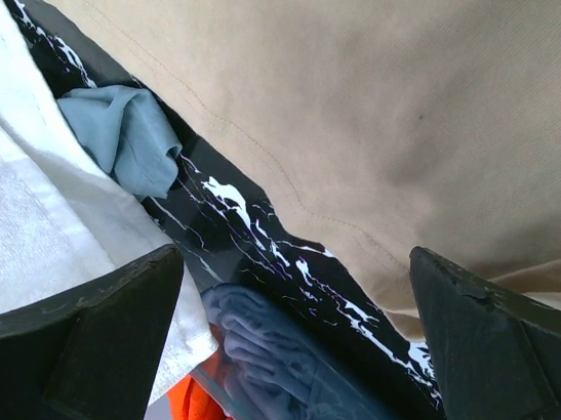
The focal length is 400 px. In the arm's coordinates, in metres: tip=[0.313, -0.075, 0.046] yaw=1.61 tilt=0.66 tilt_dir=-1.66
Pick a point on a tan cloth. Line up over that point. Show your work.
Tan cloth: at (409, 100)
Where the gripper would land: (344, 205)
Error right in the picture ≈ 0.017 m
Error up in the picture ≈ 0.055 m
Picture right, in the arm's axes = (cos(yaw), sin(yaw)) = (cos(1.61), sin(1.61)) = (-0.039, 0.999)
Picture up, in the arm's axes = (-sin(yaw), cos(yaw)) = (-0.999, -0.039)
Move = error right × picture right + error up × picture up = 0.017 × (-0.039, 0.999) + 0.055 × (-0.999, -0.039) = (-0.056, 0.015) m
Goal = tip + move = (0.313, -0.075) + (-0.056, 0.015) = (0.257, -0.060) m
Length of the move = √((-0.056)² + 0.015²) = 0.058 m
Already lined up (within 0.02 m)? 0.058 ≥ 0.02, so no
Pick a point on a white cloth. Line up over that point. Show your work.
White cloth: at (68, 223)
Where the gripper would land: (344, 205)
Error right in the picture ≈ -0.169 m
Error up in the picture ≈ -0.076 m
Picture right, in the arm's axes = (cos(yaw), sin(yaw)) = (cos(1.61), sin(1.61)) = (-0.039, 0.999)
Picture up, in the arm's axes = (-sin(yaw), cos(yaw)) = (-0.999, -0.039)
Move = error right × picture right + error up × picture up = -0.169 × (-0.039, 0.999) + (-0.076) × (-0.999, -0.039) = (0.083, -0.166) m
Goal = tip + move = (0.313, -0.075) + (0.083, -0.166) = (0.396, -0.241) m
Length of the move = √(0.083² + (-0.166)²) = 0.186 m
Already lined up (within 0.02 m)? 0.186 ≥ 0.02, so no
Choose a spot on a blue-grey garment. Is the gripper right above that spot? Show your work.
Blue-grey garment: at (120, 126)
Where the gripper would land: (344, 205)
Error right in the picture ≈ -0.164 m
Error up in the picture ≈ -0.028 m, ignoring height (the point only appears above the landing spot because of the viewpoint)
Picture right, in the arm's axes = (cos(yaw), sin(yaw)) = (cos(1.61), sin(1.61)) = (-0.039, 0.999)
Picture up, in the arm's axes = (-sin(yaw), cos(yaw)) = (-0.999, -0.039)
Move = error right × picture right + error up × picture up = -0.164 × (-0.039, 0.999) + (-0.028) × (-0.999, -0.039) = (0.034, -0.163) m
Goal = tip + move = (0.313, -0.075) + (0.034, -0.163) = (0.347, -0.238) m
Length of the move = √(0.034² + (-0.163)²) = 0.167 m
Lined up (within 0.02 m)? 0.167 ≥ 0.02, so no
